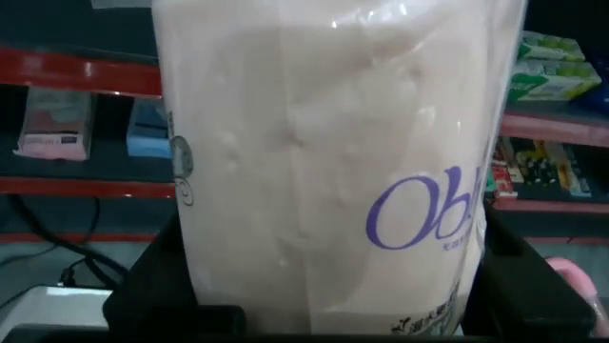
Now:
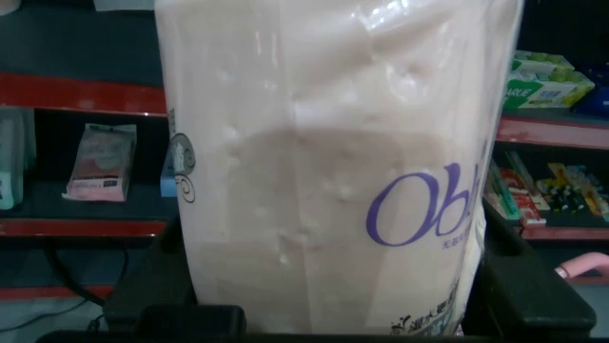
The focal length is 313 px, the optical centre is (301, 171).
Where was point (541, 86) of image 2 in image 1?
[546, 81]
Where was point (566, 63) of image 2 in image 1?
[578, 51]
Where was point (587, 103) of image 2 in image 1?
[589, 98]
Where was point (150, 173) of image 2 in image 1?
[115, 128]
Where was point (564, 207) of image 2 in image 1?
[537, 180]
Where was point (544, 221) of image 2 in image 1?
[516, 194]
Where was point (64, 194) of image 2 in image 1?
[15, 151]
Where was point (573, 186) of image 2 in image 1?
[549, 159]
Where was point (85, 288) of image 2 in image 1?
[56, 235]
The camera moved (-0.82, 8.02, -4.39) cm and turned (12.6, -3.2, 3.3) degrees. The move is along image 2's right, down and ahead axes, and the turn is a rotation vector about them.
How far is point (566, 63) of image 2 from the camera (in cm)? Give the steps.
Same point in image 1: (578, 51)
Lens distortion: small
Without the rotation = (578, 51) rotated by (-12.6, 3.2, -3.3) degrees = (586, 105)
Disparity in y = 105 - 63 = 42 px
Pixels from centre = 105 - 171 = -66 px
Depth = (focal length * move down - pixels from centre * move ahead) / disparity = (313 * 8.02 - (-66) * (-4.39)) / 42 = (2510.26 - 289.74) / 42 = 2220.52 / 42 = 52.9 cm
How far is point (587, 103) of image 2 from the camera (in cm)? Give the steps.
Same point in image 1: (589, 98)
Lens distortion: small
Without the rotation = (589, 98) rotated by (-12.6, 3.2, -3.3) degrees = (610, 149)
Disparity in y = 149 - 103 = 46 px
Pixels from centre = 149 - 171 = -22 px
Depth = (focal length * move down - pixels from centre * move ahead) / disparity = (313 * 8.02 - (-22) * (-4.39)) / 46 = (2510.26 - 96.58) / 46 = 2413.68 / 46 = 52.5 cm
